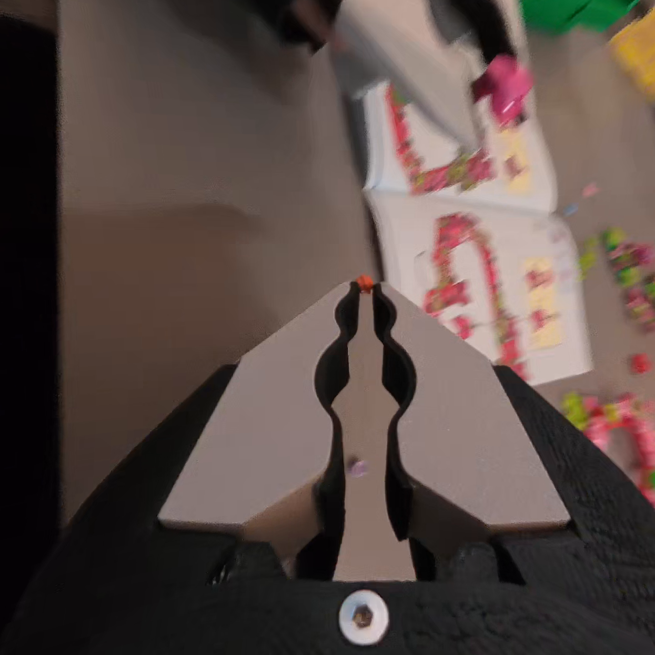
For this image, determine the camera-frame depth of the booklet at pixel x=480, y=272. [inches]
The booklet at pixel x=480, y=272 sits about 9.9 in away.
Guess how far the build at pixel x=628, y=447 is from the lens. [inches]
The camera is 11.6 in from the build at pixel x=628, y=447.
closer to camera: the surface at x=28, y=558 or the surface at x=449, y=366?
Looks like the surface at x=449, y=366.
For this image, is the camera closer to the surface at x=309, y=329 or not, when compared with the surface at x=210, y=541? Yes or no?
no
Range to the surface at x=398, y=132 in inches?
The surface at x=398, y=132 sits about 9.3 in away.
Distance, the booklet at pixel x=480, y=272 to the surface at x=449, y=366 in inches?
About 7.0 in, straight-line.
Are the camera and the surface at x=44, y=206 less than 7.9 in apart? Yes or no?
no
